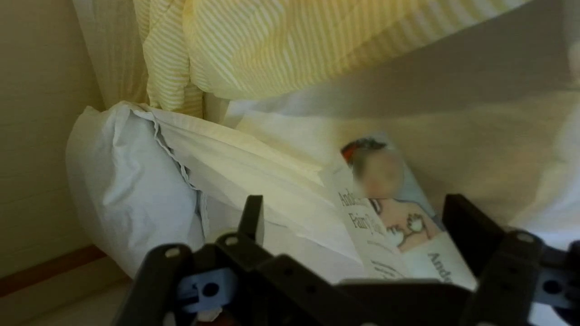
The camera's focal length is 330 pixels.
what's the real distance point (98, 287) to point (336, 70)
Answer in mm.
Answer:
Close to 1324 millimeters.
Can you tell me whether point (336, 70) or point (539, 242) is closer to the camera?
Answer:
Going with point (539, 242).
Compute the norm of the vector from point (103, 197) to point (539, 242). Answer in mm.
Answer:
I get 603 millimeters.
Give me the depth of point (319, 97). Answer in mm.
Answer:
Depth: 281 millimeters.
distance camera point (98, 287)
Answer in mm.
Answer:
About 1193 millimeters from the camera.
